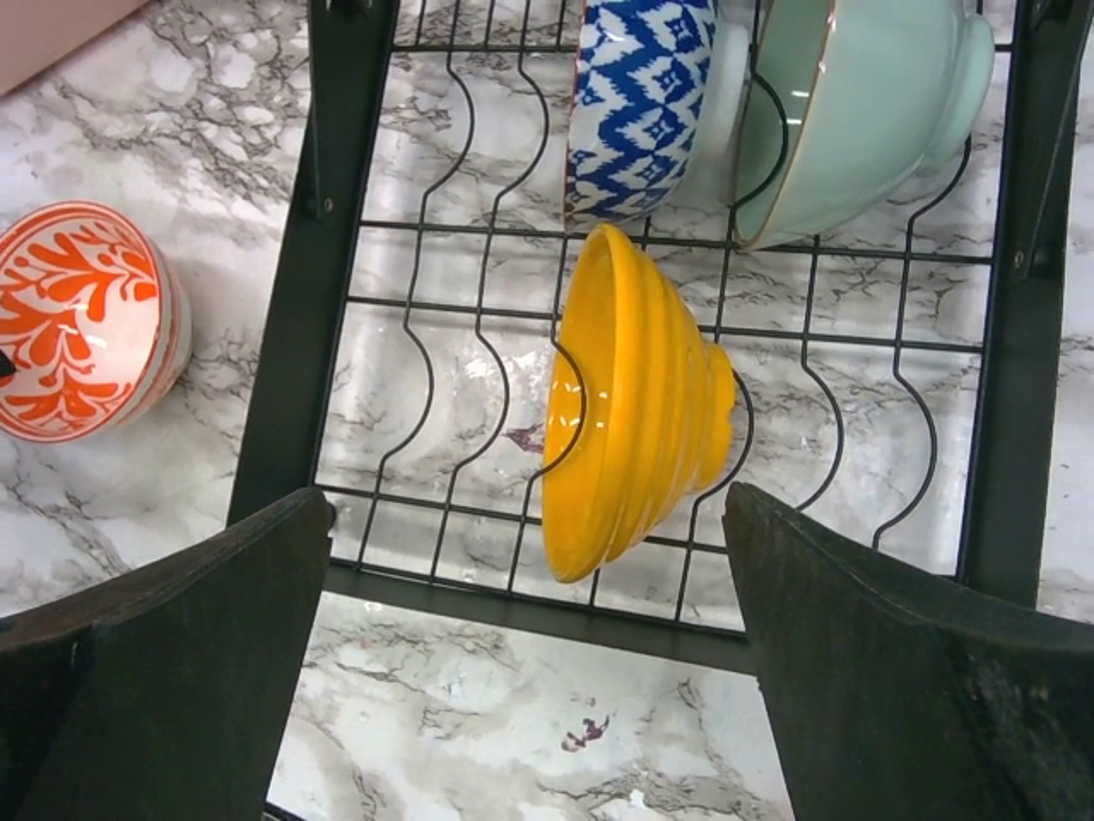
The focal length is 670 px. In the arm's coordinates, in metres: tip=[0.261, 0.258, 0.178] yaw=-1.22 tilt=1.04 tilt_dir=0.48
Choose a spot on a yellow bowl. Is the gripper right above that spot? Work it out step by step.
Yellow bowl: at (633, 402)
Where the gripper would land: (597, 509)
Error right in the image ≈ 0.022 m
Error up in the image ≈ 0.027 m
Image right, in the arm's axes = (cos(yaw), sin(yaw)) = (cos(-1.22), sin(-1.22)) = (0.344, -0.939)
Image up, in the arm's axes = (-sin(yaw), cos(yaw)) = (0.939, 0.344)
Move = error right × image right + error up × image up = 0.022 × (0.344, -0.939) + 0.027 × (0.939, 0.344) = (0.033, -0.011) m
Goal = tip + move = (0.261, 0.258) + (0.033, -0.011) = (0.294, 0.247) m
Length of the move = √(0.033² + (-0.011)²) = 0.035 m
Lined up (within 0.02 m)? 0.035 ≥ 0.02, so no
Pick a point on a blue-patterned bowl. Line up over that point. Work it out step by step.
Blue-patterned bowl: at (640, 77)
Where the gripper would land: (597, 509)
Error right in the image ≈ 0.027 m
Error up in the image ≈ 0.132 m
Image right, in the arm's axes = (cos(yaw), sin(yaw)) = (cos(-1.22), sin(-1.22)) = (0.344, -0.939)
Image up, in the arm's axes = (-sin(yaw), cos(yaw)) = (0.939, 0.344)
Move = error right × image right + error up × image up = 0.027 × (0.344, -0.939) + 0.132 × (0.939, 0.344) = (0.133, 0.020) m
Goal = tip + move = (0.261, 0.258) + (0.133, 0.020) = (0.394, 0.278) m
Length of the move = √(0.133² + 0.020²) = 0.134 m
Already lined up (within 0.02 m)? 0.134 ≥ 0.02, so no
